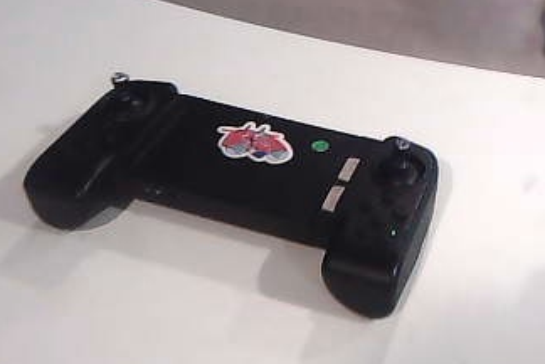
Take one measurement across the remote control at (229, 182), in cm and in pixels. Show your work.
Actual size ≈ 21.2 cm
Edges: (64, 134), (423, 238)
Size in the image = √((423 − 64)² + (238 − 134)²) = 374 px
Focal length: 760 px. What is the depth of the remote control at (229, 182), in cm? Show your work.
Distance from the camera = focal length × actual size / size in the image = 760 × 21.2 / 374 = 43.1 cm
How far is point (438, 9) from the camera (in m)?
1.937
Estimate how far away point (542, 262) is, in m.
0.422
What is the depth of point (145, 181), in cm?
42.8
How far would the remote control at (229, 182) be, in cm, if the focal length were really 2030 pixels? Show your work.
Distance from the camera = focal length × actual size / size in the image = 2030 × 21.2 / 374 = 115.1 cm
